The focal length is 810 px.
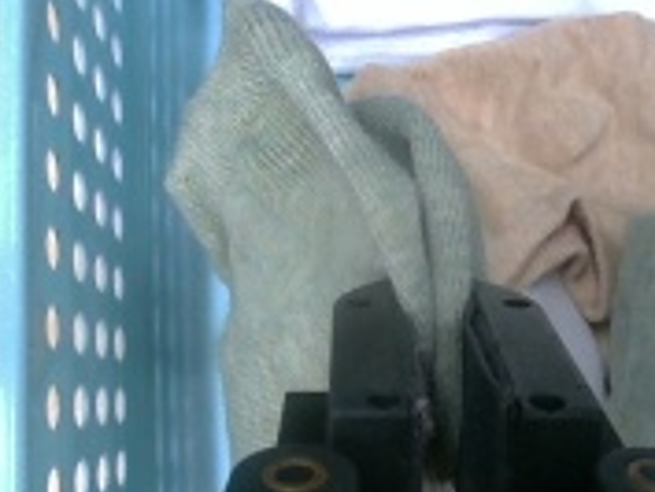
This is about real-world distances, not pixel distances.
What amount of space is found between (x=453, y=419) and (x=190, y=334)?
0.413ft

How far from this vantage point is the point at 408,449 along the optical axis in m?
0.08

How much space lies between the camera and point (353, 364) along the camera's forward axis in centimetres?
8.7

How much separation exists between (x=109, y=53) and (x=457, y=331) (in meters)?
0.13

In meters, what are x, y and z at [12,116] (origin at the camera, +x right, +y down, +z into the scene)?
(-0.055, -0.022, 0.145)

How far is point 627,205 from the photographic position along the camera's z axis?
215 millimetres

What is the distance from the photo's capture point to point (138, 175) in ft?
0.71

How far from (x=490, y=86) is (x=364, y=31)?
0.04 metres

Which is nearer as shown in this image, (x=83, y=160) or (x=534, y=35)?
(x=83, y=160)

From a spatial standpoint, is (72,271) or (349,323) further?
(72,271)

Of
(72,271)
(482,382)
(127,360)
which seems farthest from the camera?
(127,360)

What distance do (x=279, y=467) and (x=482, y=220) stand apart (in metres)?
0.14

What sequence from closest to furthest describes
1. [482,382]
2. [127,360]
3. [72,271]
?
[482,382], [72,271], [127,360]

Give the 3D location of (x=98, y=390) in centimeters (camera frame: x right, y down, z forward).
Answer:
(-5.0, 3.2, 17.7)

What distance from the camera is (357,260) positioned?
0.413ft

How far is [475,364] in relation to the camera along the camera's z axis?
93mm

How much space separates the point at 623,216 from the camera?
213 millimetres

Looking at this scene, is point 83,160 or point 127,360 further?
point 127,360

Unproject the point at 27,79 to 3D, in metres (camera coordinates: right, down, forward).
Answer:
(-0.054, -0.030, 0.150)

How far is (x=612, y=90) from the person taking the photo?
21.8cm

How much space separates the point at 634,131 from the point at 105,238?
14.0cm

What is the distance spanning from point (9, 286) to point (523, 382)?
0.10 meters

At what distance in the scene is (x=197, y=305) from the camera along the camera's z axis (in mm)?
220
